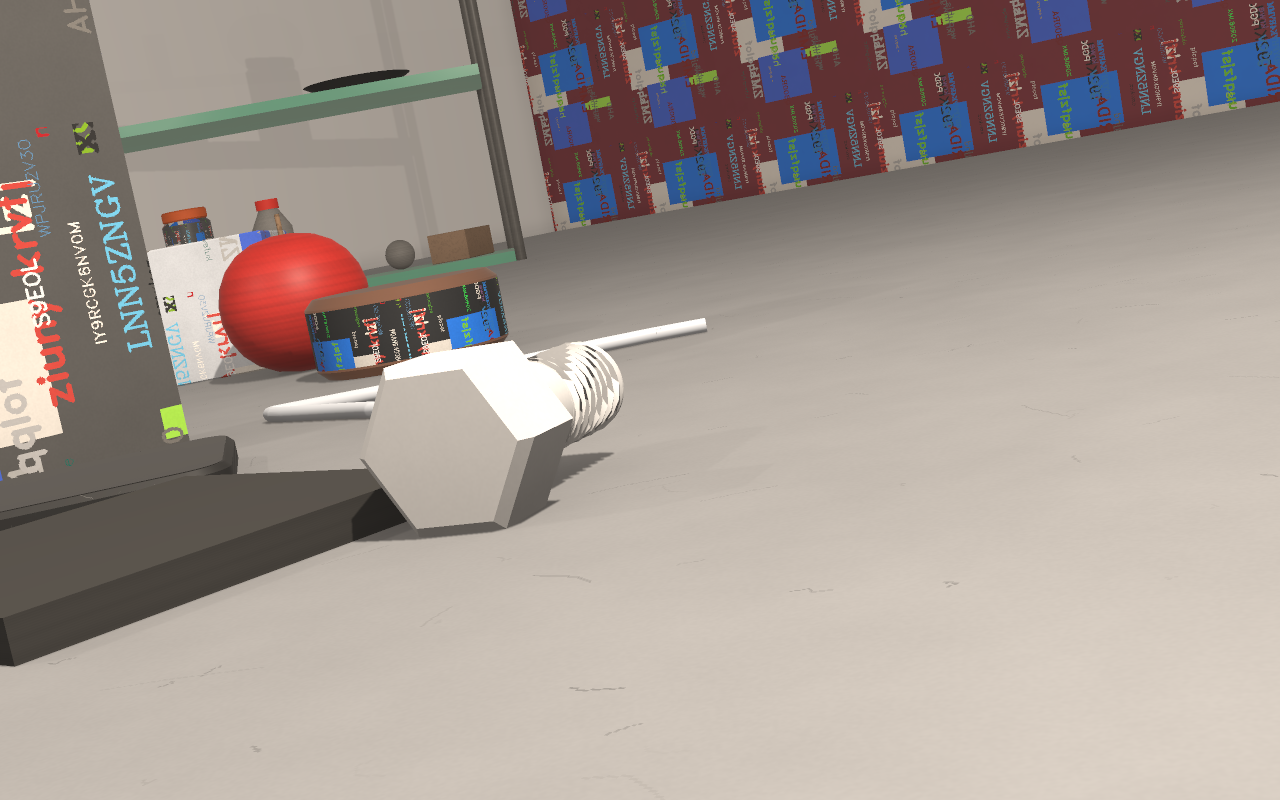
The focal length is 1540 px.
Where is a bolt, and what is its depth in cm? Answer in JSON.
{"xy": [484, 430], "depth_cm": 26.6}
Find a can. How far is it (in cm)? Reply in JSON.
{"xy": [404, 322], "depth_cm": 63.4}
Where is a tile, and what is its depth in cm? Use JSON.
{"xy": [171, 549], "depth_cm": 26.7}
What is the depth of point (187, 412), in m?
0.64
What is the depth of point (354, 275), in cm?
73.9
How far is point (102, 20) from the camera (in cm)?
344.8
